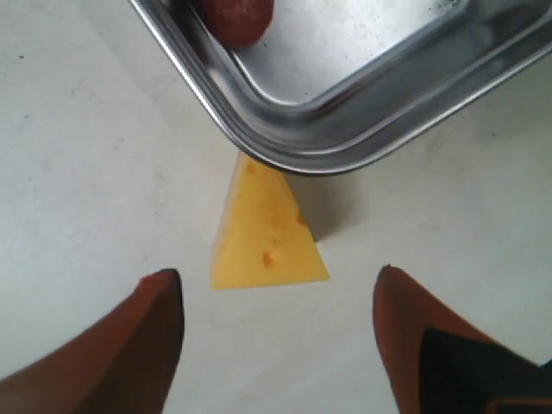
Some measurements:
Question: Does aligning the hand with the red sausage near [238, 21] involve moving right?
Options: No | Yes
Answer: No

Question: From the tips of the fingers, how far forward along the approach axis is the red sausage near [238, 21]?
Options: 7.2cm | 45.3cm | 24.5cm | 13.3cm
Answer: 7.2cm

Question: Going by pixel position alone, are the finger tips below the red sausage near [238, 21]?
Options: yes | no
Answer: yes

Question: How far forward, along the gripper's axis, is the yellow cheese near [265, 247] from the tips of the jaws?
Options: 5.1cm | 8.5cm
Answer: 5.1cm

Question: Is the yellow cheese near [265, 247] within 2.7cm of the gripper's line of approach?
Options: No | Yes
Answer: Yes

